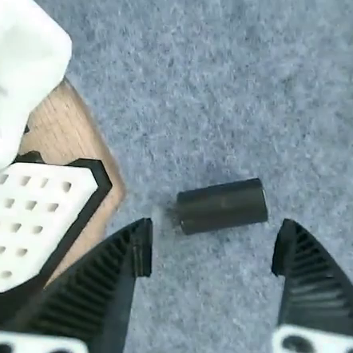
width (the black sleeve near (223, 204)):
17 millimetres
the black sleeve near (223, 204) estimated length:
34 millimetres
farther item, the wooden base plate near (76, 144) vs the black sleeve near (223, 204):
The wooden base plate
